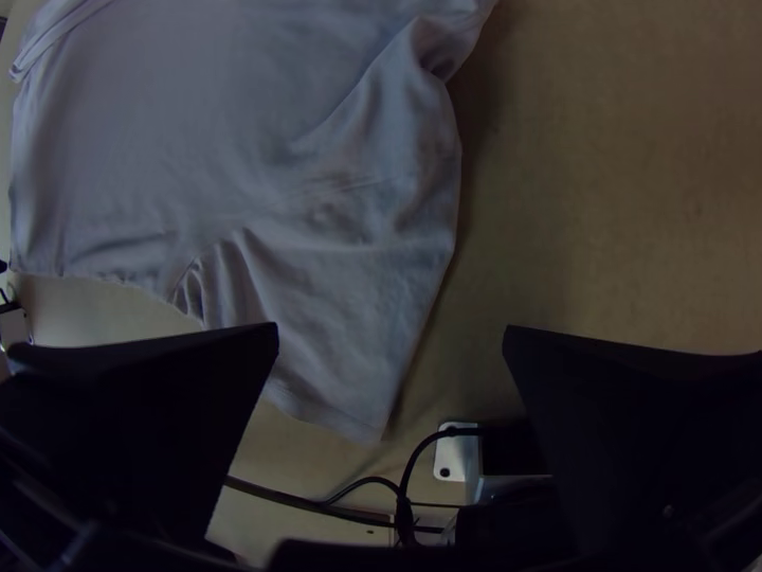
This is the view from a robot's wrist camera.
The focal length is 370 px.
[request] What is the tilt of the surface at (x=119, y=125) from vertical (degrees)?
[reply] 90 degrees.
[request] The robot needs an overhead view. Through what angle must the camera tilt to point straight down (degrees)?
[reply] 18 degrees.
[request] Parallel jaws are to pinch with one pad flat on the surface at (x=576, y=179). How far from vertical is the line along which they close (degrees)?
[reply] 0 degrees.
